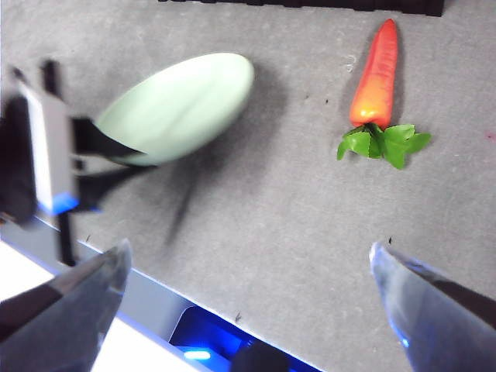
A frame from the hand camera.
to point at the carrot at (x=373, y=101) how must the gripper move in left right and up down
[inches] 4.5 inches right, 1.0 inches up
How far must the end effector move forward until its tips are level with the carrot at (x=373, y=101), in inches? 8.9 inches
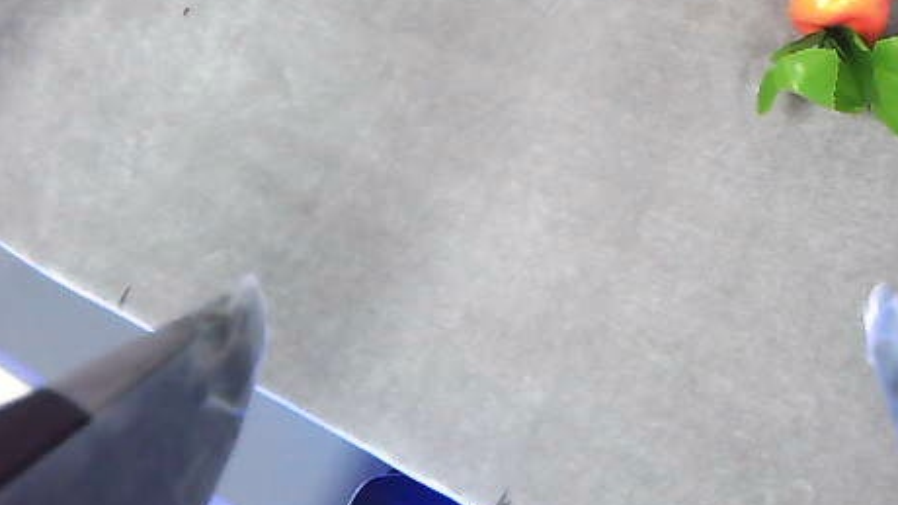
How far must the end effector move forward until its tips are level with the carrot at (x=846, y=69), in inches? 8.1 inches
